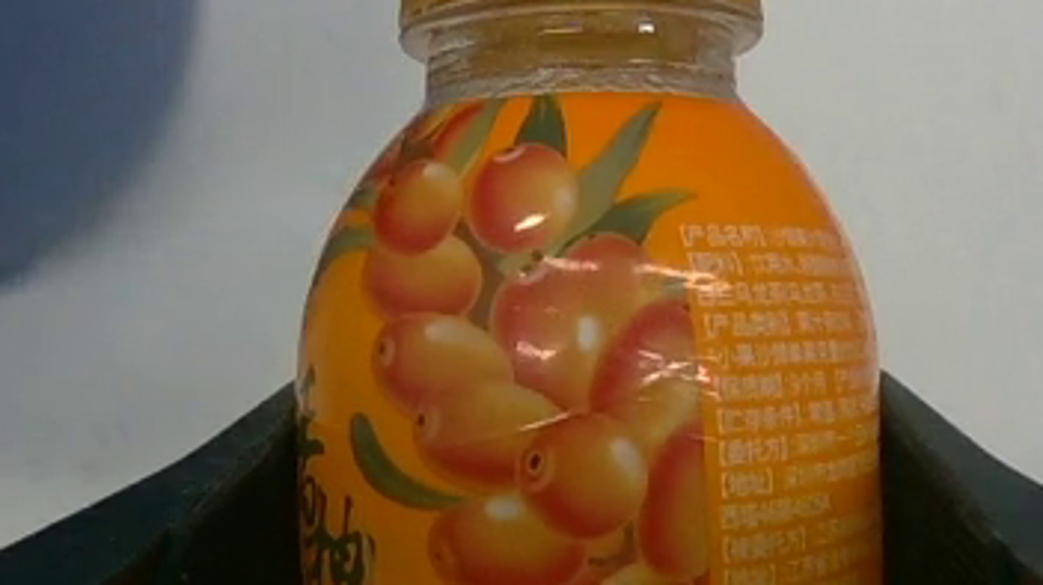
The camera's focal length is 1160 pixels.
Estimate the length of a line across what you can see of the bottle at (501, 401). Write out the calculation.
True size ≈ 5.8 cm
Endpoints: (300, 406), (874, 392)
Apparent size = √((874 - 300)² + (406 - 392)²) = 574 px
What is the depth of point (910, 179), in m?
0.58
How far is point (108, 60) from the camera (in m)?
0.33
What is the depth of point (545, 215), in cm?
10.9
